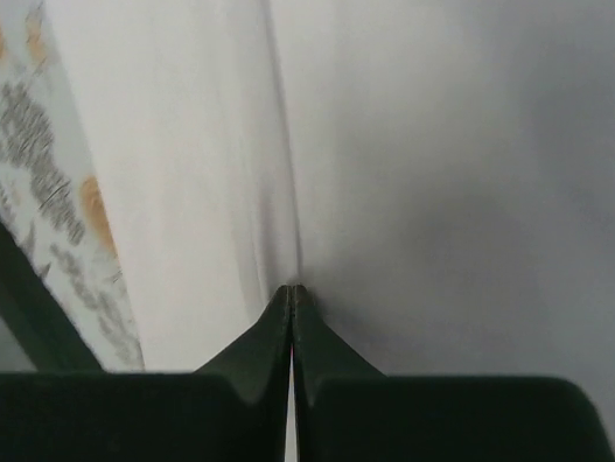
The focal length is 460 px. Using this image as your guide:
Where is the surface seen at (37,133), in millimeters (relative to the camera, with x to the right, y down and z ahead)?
(-132, -48, 219)

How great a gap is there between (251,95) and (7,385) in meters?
0.13

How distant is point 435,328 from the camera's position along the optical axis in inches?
5.58

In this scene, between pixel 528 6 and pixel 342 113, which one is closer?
pixel 528 6

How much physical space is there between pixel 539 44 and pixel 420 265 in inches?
2.53

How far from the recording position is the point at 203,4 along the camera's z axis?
0.483 feet

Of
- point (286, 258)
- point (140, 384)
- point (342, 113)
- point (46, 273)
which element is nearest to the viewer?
point (140, 384)

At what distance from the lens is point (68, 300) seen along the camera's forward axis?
0.897 ft

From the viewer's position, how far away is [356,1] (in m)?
0.12

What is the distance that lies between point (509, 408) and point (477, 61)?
0.318 feet

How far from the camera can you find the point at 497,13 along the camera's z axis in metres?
0.10

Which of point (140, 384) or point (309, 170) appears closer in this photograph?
point (140, 384)

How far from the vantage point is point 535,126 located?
4.18 inches

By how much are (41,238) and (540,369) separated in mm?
261

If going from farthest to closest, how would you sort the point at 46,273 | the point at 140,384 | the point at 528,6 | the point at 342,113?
the point at 46,273 → the point at 342,113 → the point at 528,6 → the point at 140,384

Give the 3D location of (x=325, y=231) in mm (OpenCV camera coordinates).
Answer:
(6, 0, 154)

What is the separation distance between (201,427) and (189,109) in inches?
5.96

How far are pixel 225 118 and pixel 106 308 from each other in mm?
144

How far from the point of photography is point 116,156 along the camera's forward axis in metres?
0.19

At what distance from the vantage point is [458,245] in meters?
0.13

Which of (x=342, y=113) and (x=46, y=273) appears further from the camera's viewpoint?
(x=46, y=273)

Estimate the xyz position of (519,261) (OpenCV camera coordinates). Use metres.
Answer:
(0.055, 0.008, 0.119)

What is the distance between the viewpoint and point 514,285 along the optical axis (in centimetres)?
12.2
